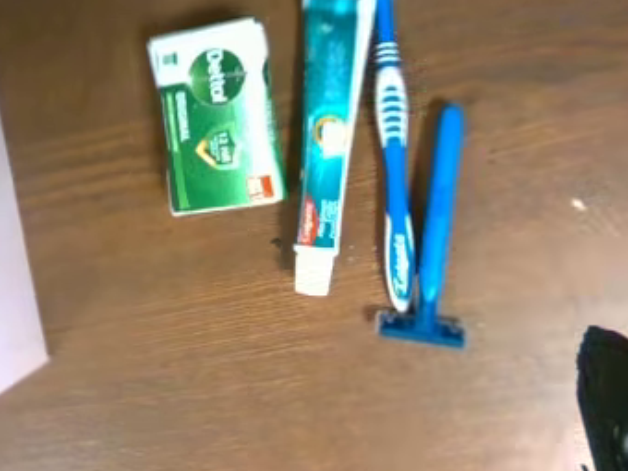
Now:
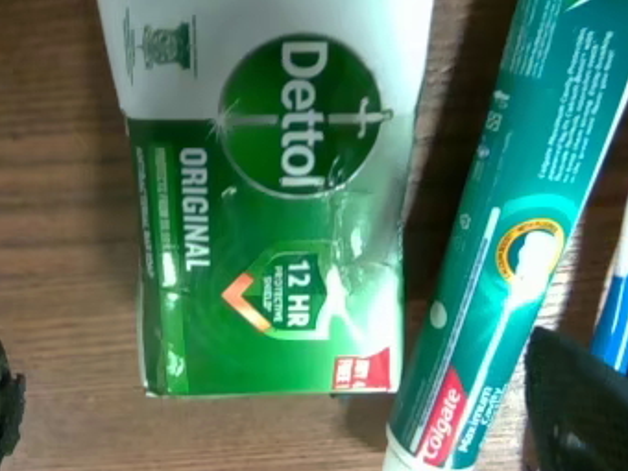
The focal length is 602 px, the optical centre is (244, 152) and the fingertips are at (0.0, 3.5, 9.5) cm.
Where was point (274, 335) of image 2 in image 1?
[217, 168]
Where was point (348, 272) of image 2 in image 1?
[242, 135]
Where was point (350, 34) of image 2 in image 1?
[228, 45]
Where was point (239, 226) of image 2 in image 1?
[199, 120]
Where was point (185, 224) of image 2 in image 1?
[179, 123]
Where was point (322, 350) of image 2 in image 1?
[239, 174]
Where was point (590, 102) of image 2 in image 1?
[340, 68]
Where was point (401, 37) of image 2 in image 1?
[246, 44]
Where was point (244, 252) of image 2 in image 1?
[202, 131]
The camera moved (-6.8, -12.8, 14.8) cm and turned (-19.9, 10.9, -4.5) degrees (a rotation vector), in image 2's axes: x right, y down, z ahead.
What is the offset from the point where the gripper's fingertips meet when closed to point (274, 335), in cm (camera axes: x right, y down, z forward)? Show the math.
Same point in image 1: (217, 168)
Lens distortion: small
Corrected for the turn = (217, 168) rotated by (19.9, -10.9, 4.5) degrees = (101, -58)
Shift in y = -58 - 335 = -393 px
Pixels from centre = -58 - 152 = -210 px
Depth = (focal length * move down - pixels from centre * move ahead) / shift = (602 * (-12.8) - (-210) * 14.8) / (-393) = (-7705.6 - (-3108)) / (-393) = -4597.6 / (-393) = 11.7 cm
Right of the camera = (x - centre x) * depth / focal length = (274 - 244) * 11.7 / 602 = 0.6 cm
Down from the camera = (y - centre y) * depth / focal length = (335 - 152) * 11.7 / 602 = 3.6 cm
Offset = (right, down, depth) - fingertips = (0.6, 3.6, 11.7) - (0.0, 3.5, 9.5) = (0.6, 0.1, 2.2) cm
Is that point where the fingertips would close? no
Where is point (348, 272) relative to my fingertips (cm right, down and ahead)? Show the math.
Same point in image 1: (242, 135)
Lens distortion: small
Corrected for the turn = (242, 135) rotated by (19.9, -10.9, 4.5) degrees = (131, -93)
Shift in y = -93 - 272 = -365 px
Pixels from centre = -93 - 152 = -245 px
Depth = (focal length * move down - pixels from centre * move ahead) / shift = (602 * (-12.8) - (-245) * 14.8) / (-365) = (-7705.6 - (-3626)) / (-365) = -4079.6 / (-365) = 11.2 cm
Right of the camera = (x - centre x) * depth / focal length = (348 - 244) * 11.2 / 602 = 1.9 cm
Down from the camera = (y - centre y) * depth / focal length = (272 - 152) * 11.2 / 602 = 2.2 cm
Offset = (right, down, depth) - fingertips = (1.9, 2.2, 11.2) - (0.0, 3.5, 9.5) = (1.9, -1.3, 1.7) cm
Is that point where the fingertips would close? no
